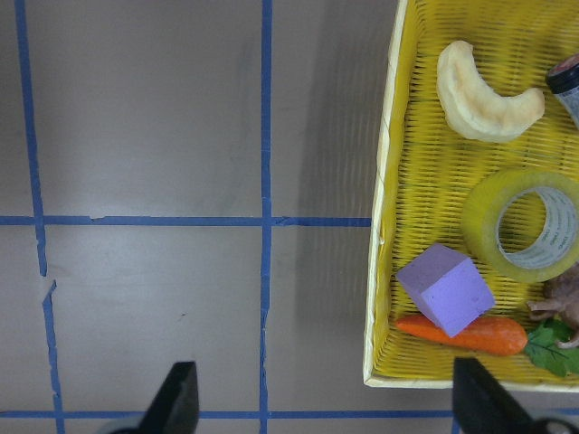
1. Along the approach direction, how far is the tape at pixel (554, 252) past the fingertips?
26.8 centimetres
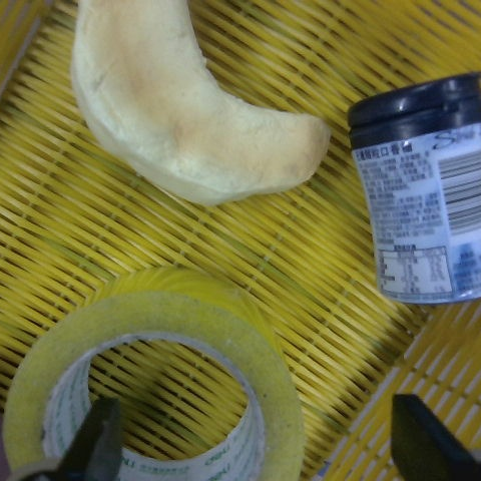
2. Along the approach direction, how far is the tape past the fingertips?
0.9 centimetres
